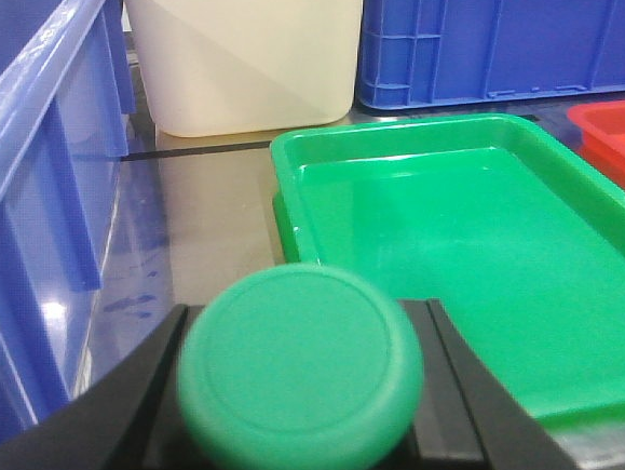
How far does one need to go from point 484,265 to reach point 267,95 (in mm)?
278

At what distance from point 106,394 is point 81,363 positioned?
26.8 cm

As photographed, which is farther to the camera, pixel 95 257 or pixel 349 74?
pixel 349 74

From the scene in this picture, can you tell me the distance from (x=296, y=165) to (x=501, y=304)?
224 millimetres

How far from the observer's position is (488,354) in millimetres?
321

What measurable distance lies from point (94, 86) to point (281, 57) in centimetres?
18.6

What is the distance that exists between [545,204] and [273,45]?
285 mm

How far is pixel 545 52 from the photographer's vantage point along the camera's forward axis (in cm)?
59.9

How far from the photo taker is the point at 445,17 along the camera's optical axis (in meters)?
0.552

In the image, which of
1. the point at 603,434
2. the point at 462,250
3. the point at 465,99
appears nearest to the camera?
the point at 603,434

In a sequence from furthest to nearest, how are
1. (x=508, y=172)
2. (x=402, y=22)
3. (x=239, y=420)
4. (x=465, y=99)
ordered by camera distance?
(x=465, y=99)
(x=402, y=22)
(x=508, y=172)
(x=239, y=420)

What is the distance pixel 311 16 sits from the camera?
1.627 feet

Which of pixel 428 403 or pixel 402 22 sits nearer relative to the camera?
pixel 428 403

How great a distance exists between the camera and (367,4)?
0.549m

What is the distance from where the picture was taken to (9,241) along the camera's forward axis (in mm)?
205

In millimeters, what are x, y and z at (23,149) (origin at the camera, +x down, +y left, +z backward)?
(-33, 111, -204)

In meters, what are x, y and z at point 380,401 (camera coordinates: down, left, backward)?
(0.022, -0.009, -0.072)

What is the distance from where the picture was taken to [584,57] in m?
0.612

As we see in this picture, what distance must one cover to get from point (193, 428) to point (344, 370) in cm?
2.2

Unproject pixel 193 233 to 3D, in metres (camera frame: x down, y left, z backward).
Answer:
(-0.001, 0.095, -0.424)

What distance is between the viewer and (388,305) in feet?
0.278

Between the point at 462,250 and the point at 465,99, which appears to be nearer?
the point at 462,250

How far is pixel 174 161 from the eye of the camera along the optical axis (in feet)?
1.685
